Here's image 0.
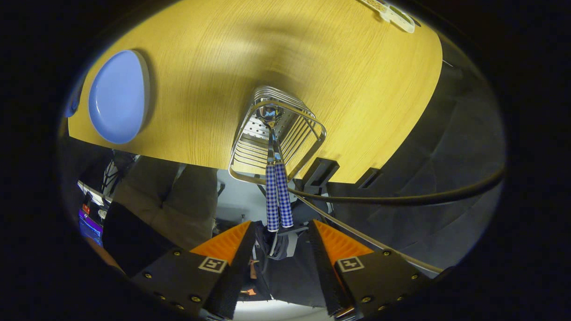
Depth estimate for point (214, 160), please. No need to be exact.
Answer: The camera is 11 inches from point (214, 160).
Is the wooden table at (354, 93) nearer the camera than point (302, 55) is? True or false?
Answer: False
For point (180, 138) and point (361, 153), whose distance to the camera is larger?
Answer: The more distant is point (361, 153).
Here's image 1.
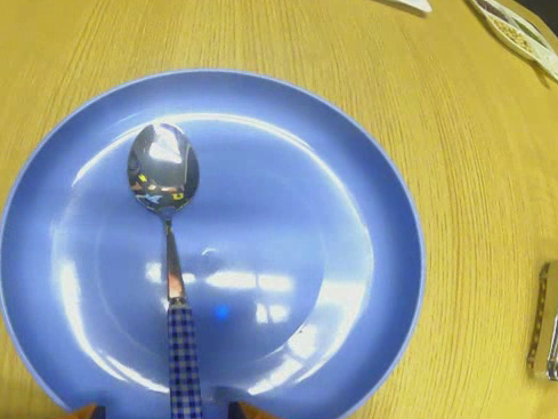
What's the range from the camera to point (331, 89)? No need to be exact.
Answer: Around 9 inches.
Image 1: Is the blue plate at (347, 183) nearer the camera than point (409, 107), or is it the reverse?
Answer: The blue plate at (347, 183) is nearer the lens.
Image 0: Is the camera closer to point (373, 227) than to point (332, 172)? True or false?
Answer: False
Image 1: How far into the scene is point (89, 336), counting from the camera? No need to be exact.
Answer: Point (89, 336) sits about 6 inches away.
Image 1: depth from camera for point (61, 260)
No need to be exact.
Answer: Somewhere near 6 inches.
